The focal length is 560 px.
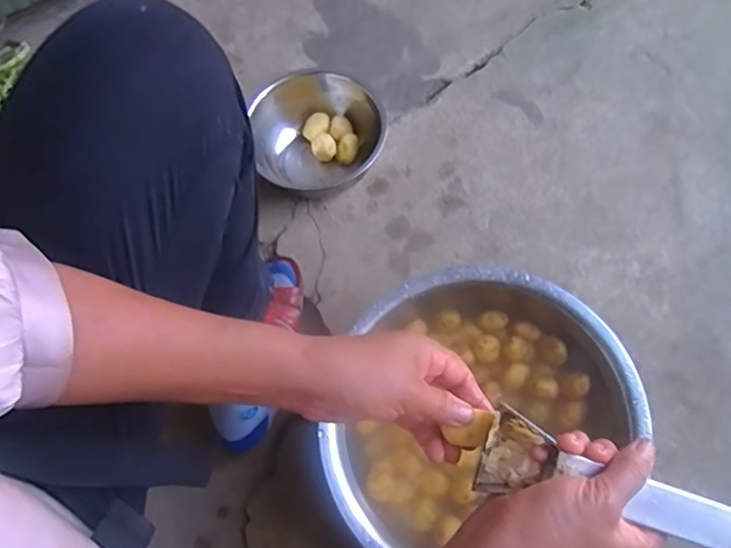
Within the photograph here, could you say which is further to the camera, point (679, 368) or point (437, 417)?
point (679, 368)

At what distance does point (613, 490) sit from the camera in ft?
1.10

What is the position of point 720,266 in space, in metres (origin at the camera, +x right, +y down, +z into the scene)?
(0.480, -0.010, 0.743)

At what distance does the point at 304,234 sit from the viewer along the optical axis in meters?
0.77

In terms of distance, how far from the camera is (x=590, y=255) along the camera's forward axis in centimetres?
75.4

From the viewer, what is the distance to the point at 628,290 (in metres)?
0.73

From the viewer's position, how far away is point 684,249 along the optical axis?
2.462ft

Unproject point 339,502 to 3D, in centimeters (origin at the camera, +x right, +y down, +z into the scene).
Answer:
(-2.6, 23.0, 55.4)

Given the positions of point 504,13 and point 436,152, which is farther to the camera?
point 504,13

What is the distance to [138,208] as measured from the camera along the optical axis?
0.34m

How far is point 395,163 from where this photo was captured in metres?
0.80

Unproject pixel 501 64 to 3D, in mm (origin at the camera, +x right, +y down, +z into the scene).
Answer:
(206, -316, 857)

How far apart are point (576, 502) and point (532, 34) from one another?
758mm

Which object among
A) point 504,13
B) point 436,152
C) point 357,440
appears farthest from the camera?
point 504,13

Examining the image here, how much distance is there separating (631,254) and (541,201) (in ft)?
0.46

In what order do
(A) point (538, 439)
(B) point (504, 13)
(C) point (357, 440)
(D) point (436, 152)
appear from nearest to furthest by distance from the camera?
1. (A) point (538, 439)
2. (C) point (357, 440)
3. (D) point (436, 152)
4. (B) point (504, 13)

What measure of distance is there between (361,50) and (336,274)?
1.211 feet

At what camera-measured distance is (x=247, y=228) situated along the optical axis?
430 mm

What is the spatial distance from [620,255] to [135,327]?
65.0 cm

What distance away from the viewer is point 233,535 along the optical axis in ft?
2.16

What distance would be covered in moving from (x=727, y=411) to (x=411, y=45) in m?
0.68

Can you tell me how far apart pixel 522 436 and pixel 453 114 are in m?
0.58

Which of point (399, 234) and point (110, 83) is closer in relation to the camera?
point (110, 83)
